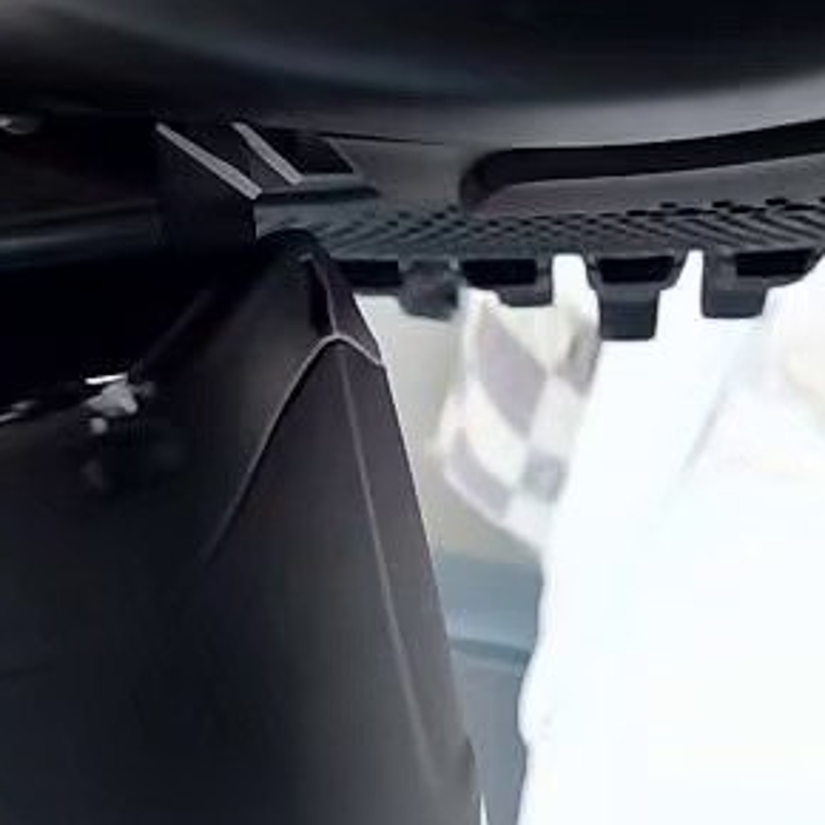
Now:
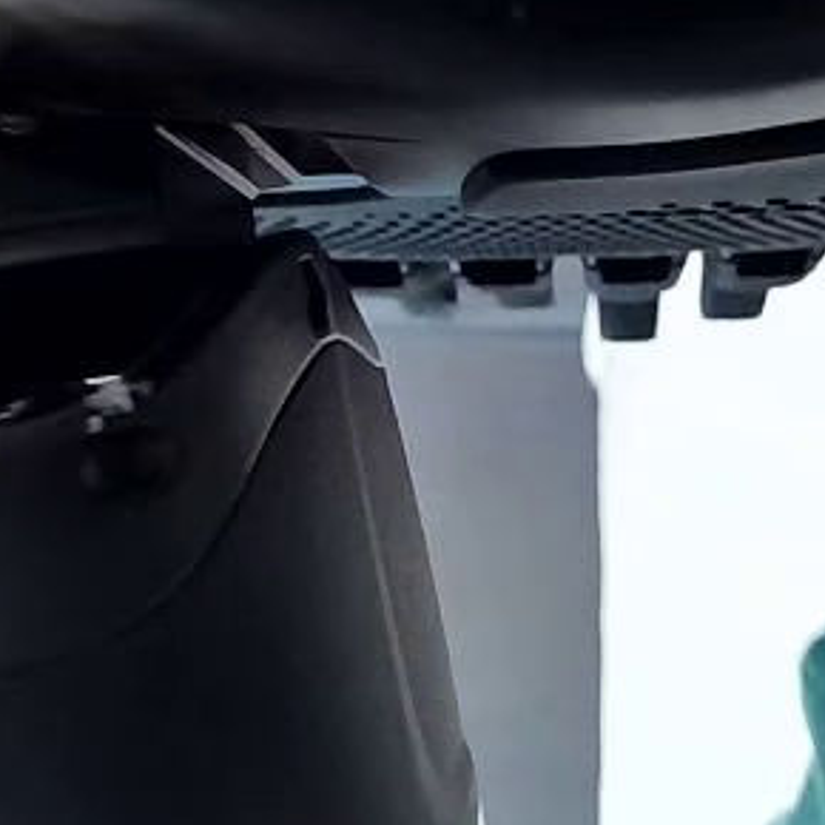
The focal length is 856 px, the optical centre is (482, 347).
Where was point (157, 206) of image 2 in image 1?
on the gripper
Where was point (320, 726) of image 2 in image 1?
on the gripper
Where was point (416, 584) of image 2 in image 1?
on the gripper
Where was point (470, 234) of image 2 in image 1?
on the gripper
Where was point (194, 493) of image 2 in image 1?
on the gripper
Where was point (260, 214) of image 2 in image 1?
on the gripper
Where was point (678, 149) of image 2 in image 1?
on the gripper
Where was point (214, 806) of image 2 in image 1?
on the gripper
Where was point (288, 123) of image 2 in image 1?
on the gripper
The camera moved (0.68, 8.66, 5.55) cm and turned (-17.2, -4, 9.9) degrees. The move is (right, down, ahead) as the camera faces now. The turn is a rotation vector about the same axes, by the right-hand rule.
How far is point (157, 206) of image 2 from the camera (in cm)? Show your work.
Match in image 1: it moves with the camera, so can't triangulate
Depth by eye ≈ 6.2 cm
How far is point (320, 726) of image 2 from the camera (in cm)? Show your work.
Match in image 1: it moves with the camera, so can't triangulate
Depth by eye ≈ 6.4 cm
